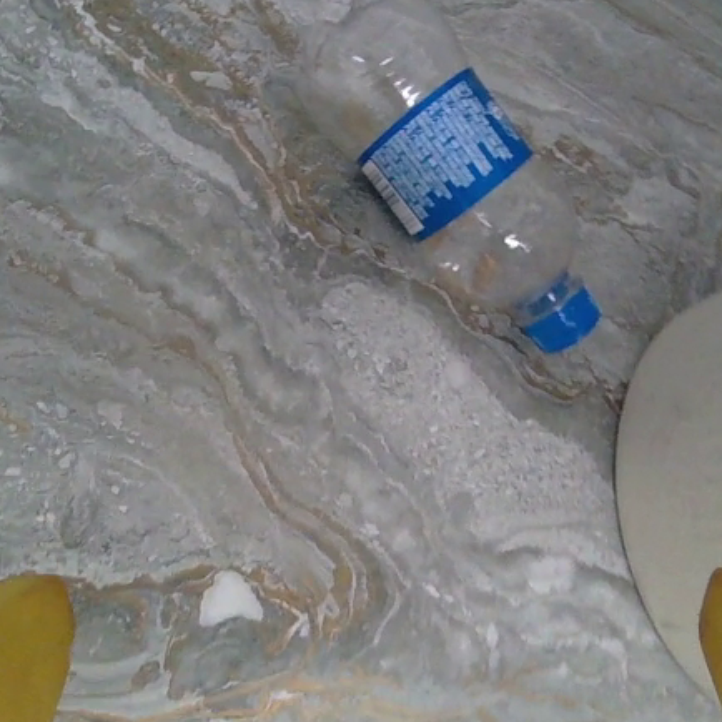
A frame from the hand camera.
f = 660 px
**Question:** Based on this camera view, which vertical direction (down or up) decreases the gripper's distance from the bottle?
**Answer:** up

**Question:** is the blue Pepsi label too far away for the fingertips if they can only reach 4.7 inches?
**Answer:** yes

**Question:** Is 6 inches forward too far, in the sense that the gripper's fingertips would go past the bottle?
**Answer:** no

